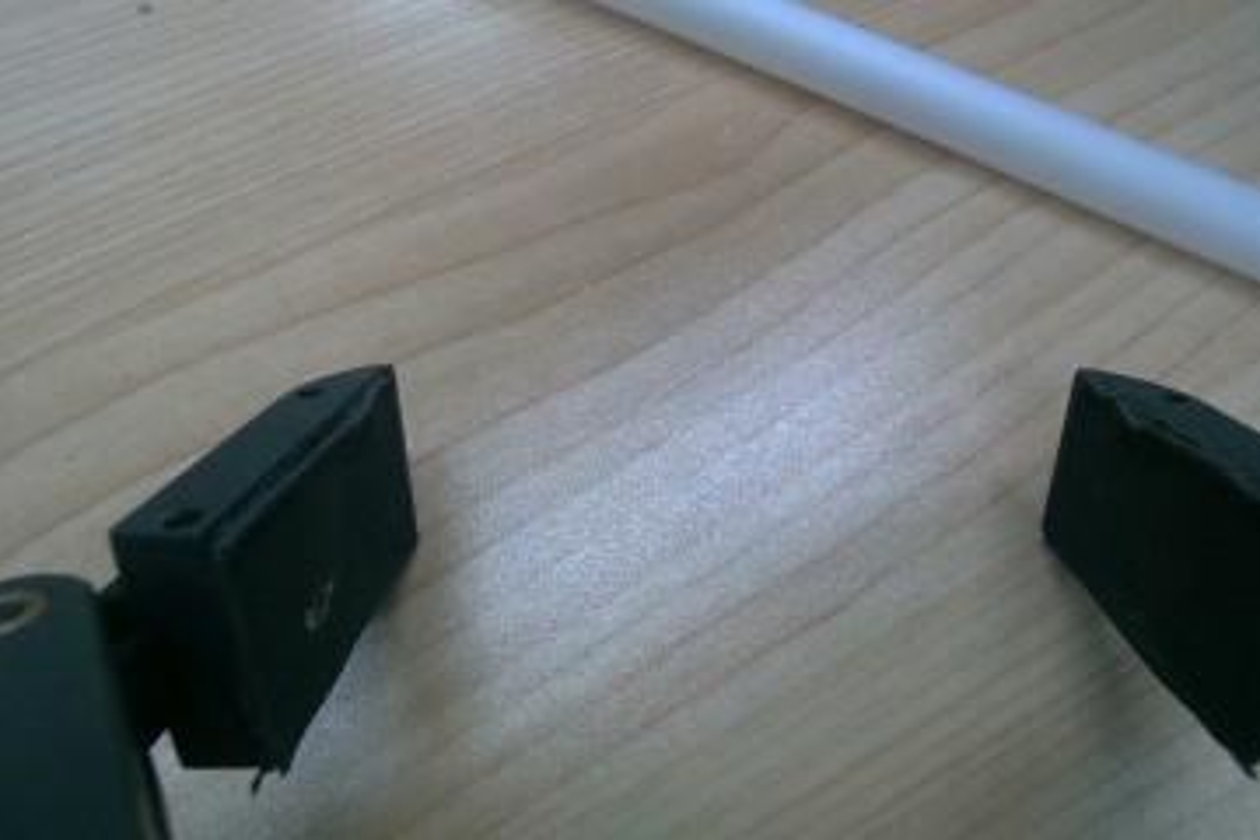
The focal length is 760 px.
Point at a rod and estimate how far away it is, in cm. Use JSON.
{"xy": [1062, 159], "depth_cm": 12.5}
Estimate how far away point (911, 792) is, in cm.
8.9
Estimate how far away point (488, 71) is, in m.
0.135
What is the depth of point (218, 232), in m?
0.120
